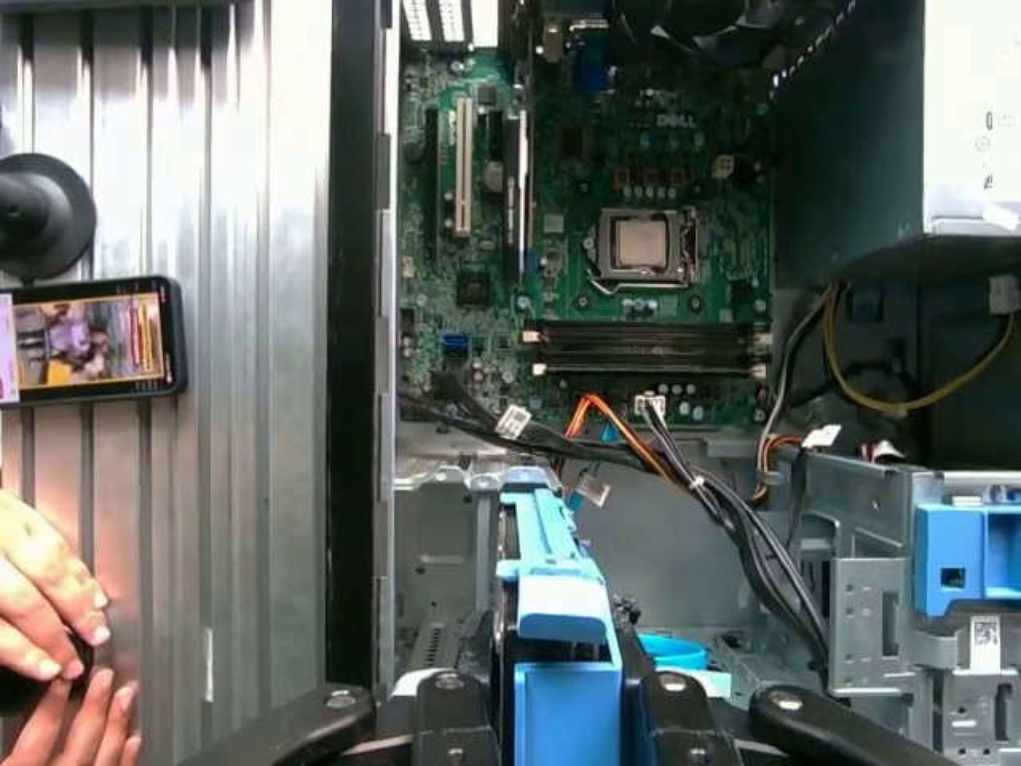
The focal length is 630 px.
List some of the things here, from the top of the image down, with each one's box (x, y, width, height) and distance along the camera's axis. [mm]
- green computer motherboard: [399, 53, 373, 375], 414 mm
- black round suction cup: [0, 153, 96, 126], 411 mm
- black smartphone: [0, 276, 187, 131], 410 mm
- black cable bundle: [399, 375, 431, 310], 325 mm
- blue plastic bracket: [496, 490, 117, 155], 132 mm
- blue plastic bracket: [914, 503, 107, 113], 264 mm
- blue plastic ring: [640, 634, 68, 36], 251 mm

